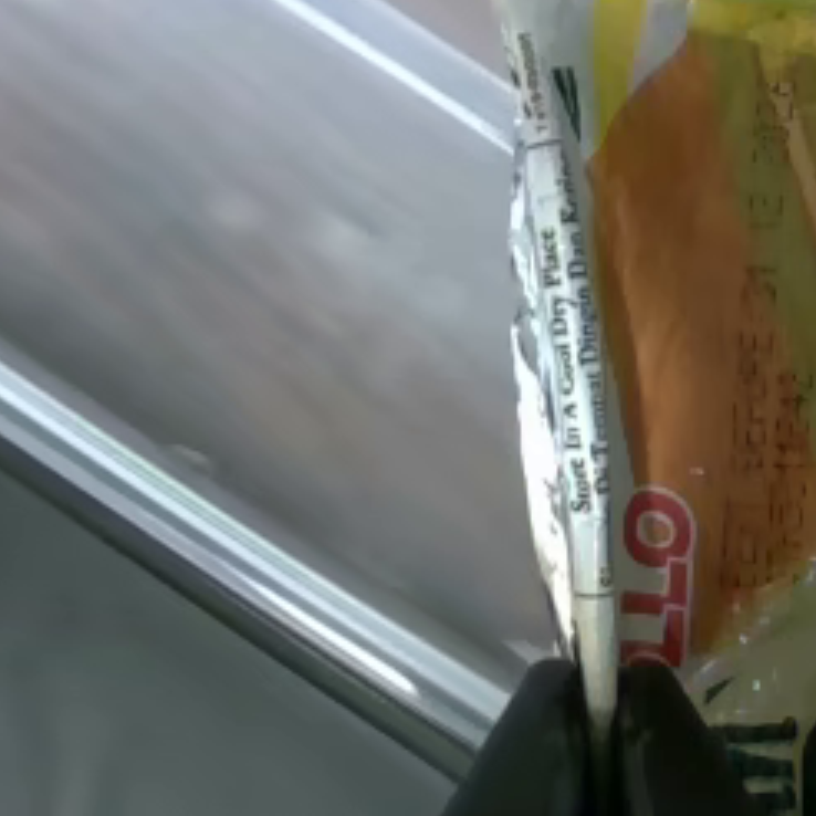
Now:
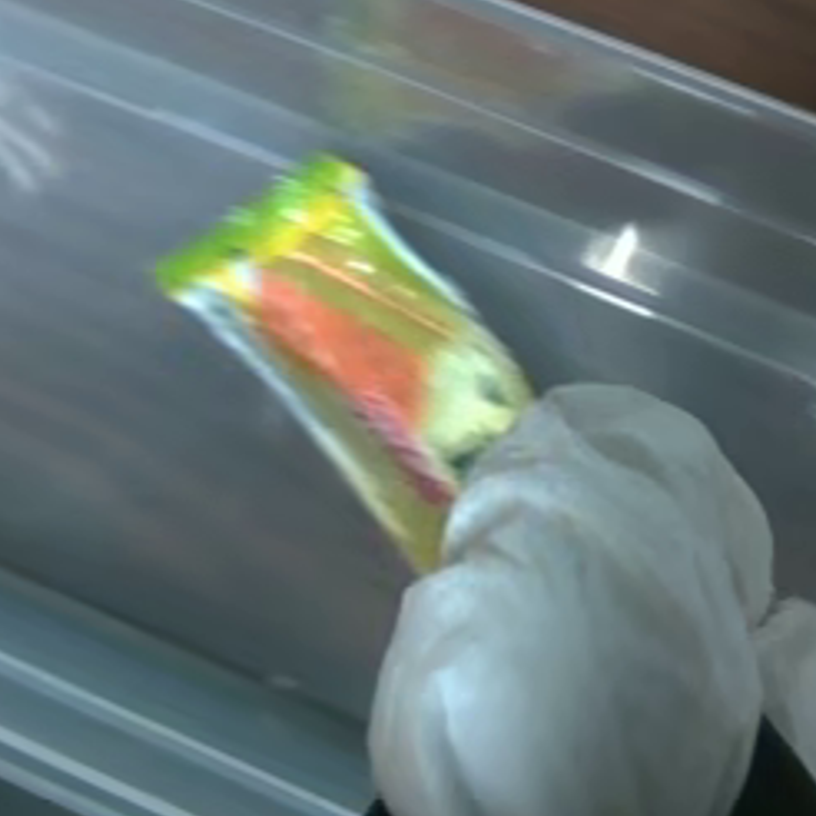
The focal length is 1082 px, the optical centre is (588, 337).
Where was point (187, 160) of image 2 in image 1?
out of view
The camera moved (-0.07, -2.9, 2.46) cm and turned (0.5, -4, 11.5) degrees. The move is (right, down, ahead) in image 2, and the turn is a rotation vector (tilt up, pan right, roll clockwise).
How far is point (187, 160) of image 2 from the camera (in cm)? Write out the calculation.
Match in image 1: out of view, so can't triangulate
Estimated depth ≈ 27.5 cm
